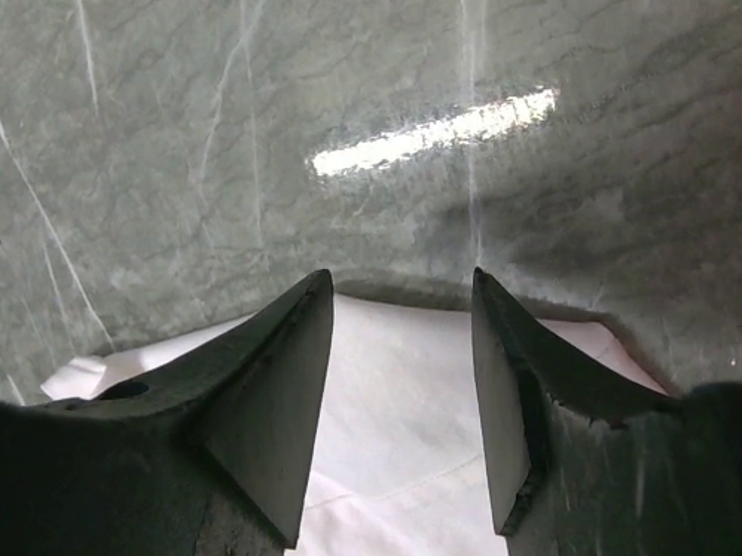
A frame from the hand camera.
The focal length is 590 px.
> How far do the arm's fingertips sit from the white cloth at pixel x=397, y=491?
8.0cm
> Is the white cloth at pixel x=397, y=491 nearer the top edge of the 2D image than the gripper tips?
no
